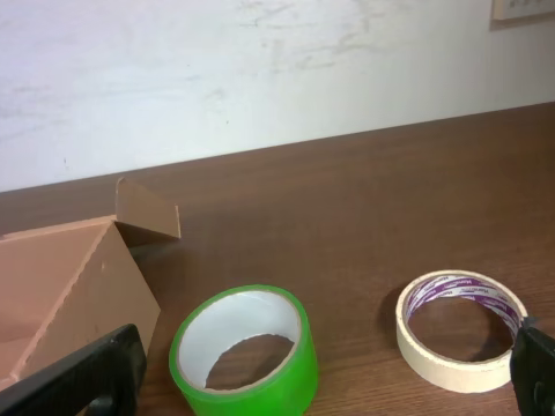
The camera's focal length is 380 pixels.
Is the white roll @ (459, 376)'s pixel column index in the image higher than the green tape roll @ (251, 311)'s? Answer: yes
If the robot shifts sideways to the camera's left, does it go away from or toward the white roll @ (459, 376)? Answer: away from
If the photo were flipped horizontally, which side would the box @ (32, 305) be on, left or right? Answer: right
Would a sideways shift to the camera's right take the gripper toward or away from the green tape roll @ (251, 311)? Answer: away from
